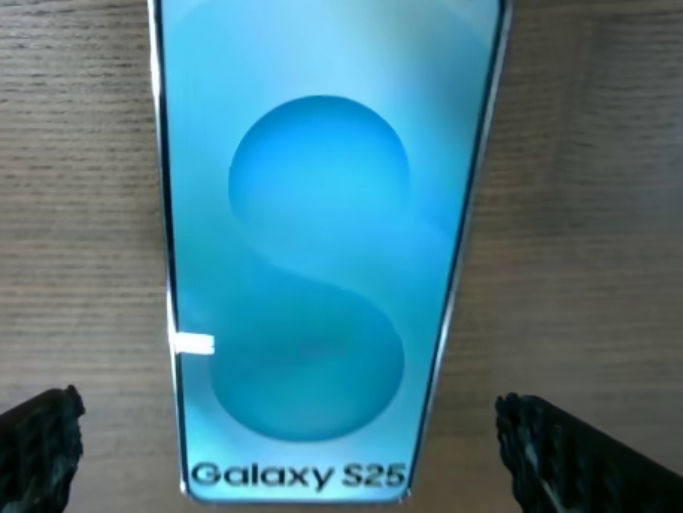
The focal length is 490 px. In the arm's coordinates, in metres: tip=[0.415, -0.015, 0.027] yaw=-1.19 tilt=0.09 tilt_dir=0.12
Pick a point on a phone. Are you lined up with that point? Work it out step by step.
Phone: pixel (287, 415)
Spot straight below the gripper: (293, 337)
Error right in the image: about -0.001 m
Error up in the image: about -0.025 m
Image right, in the arm's axes = (cos(yaw), sin(yaw)) = (cos(-1.19), sin(-1.19)) = (0.372, -0.928)
Image up, in the arm's axes = (-sin(yaw), cos(yaw)) = (0.928, 0.372)
Move = error right * image right + error up * image up = -0.001 * (0.372, -0.928) + (-0.025) * (0.928, 0.372) = (-0.024, -0.008) m
New position = tip + move = (0.415, -0.015) + (-0.024, -0.008) = (0.391, -0.023) m
Distance to move = sqrt((-0.024)^2 + (-0.008)^2) = 0.025 m
Lined up (within 0.02 m)? 0.025 >= 0.02, so no
